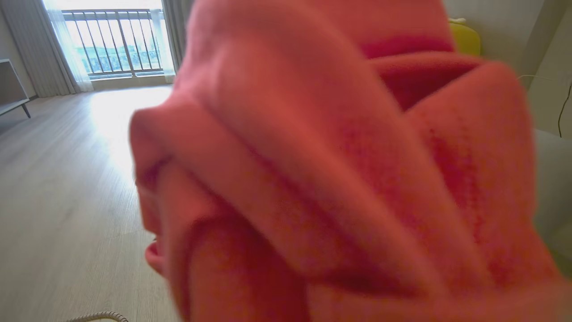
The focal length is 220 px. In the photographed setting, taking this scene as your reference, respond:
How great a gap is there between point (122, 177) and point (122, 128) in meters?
0.77

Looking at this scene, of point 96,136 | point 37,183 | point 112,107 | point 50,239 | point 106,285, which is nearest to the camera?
point 106,285

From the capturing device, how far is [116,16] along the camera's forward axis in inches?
106.18

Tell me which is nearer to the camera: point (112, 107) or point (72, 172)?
point (72, 172)

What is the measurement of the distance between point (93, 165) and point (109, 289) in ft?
2.85

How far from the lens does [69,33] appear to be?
2.52 m

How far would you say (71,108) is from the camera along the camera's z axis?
83.92 inches

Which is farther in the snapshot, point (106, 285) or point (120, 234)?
point (120, 234)

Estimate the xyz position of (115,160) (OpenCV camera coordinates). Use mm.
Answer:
(-935, -4, 1210)

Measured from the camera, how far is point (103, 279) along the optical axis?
609mm

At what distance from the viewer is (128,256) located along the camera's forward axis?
67.9cm

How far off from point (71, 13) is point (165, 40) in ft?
3.38

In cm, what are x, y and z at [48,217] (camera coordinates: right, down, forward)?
(-92.0, 21.8, 82.2)

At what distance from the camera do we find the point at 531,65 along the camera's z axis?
0.86 metres

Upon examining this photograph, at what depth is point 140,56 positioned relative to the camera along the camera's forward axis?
9.877 feet

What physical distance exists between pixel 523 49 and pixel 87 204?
1.88 metres

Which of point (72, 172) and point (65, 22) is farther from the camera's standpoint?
point (65, 22)

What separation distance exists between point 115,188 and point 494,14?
1.82 meters

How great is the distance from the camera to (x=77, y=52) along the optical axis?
8.616 feet

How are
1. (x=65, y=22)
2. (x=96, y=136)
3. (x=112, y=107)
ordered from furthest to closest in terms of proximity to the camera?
(x=65, y=22) > (x=112, y=107) > (x=96, y=136)

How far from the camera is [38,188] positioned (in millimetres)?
984

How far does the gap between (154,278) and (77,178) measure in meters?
0.83

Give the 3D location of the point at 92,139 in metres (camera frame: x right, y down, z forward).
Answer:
(-1.301, -0.144, 1.464)
